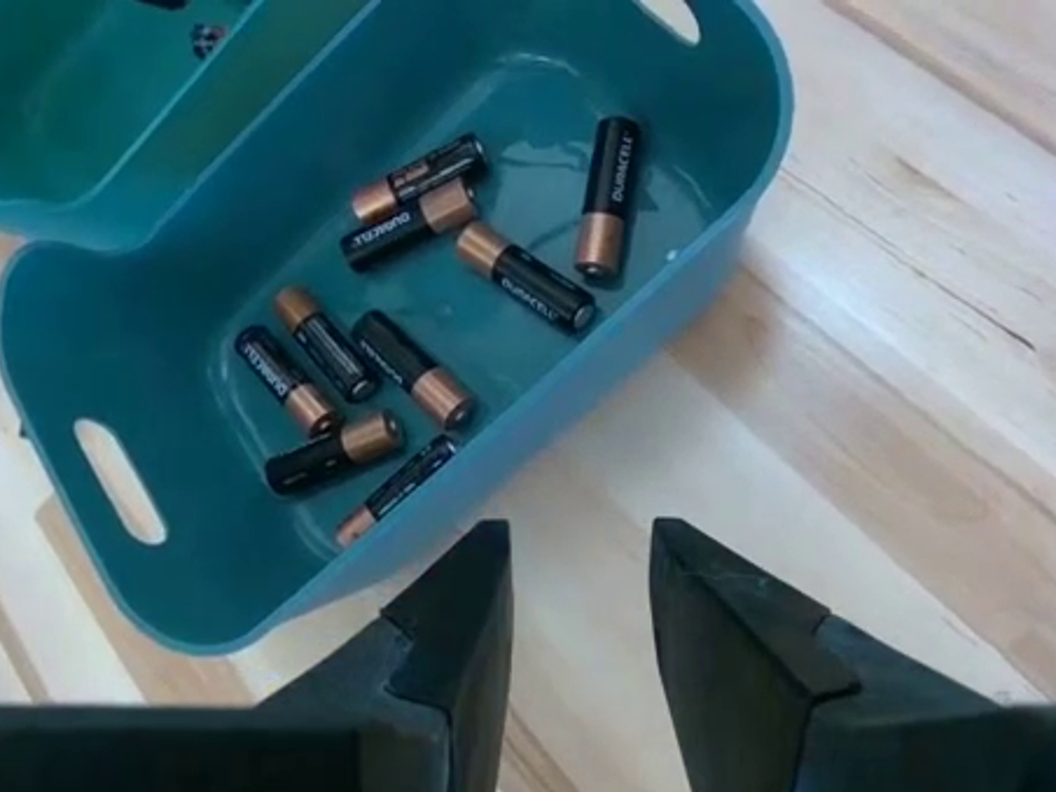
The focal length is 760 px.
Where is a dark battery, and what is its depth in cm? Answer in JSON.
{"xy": [459, 162], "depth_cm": 25.5}
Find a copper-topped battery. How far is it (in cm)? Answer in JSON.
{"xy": [386, 342], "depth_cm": 25.2}
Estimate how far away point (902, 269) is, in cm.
21.7
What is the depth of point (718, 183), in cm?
22.6
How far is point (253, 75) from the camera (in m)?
0.259
